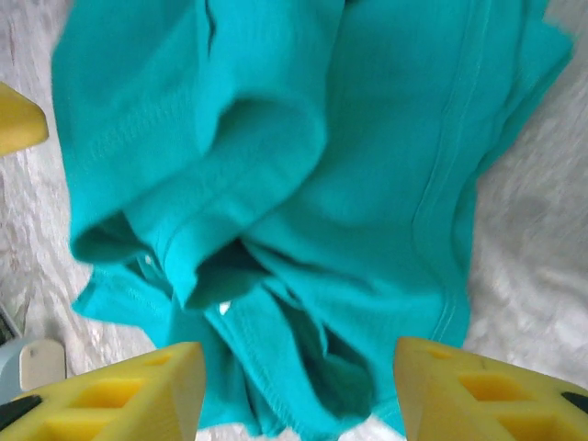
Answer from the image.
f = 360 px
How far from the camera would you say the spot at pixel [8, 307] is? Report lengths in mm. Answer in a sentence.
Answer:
From where the picture was taken, the spot at pixel [8, 307] is about 388 mm away.
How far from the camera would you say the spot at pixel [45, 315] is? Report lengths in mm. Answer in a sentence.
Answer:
From where the picture was taken, the spot at pixel [45, 315] is about 344 mm away.
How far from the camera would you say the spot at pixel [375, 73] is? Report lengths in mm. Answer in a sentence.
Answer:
From where the picture was taken, the spot at pixel [375, 73] is about 125 mm away.
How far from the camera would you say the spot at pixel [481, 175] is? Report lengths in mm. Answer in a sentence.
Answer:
From where the picture was taken, the spot at pixel [481, 175] is about 146 mm away.
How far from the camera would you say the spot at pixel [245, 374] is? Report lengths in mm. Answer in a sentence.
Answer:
From where the picture was taken, the spot at pixel [245, 374] is about 186 mm away.
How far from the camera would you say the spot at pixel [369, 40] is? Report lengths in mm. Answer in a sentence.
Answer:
From where the picture was taken, the spot at pixel [369, 40] is about 123 mm away.
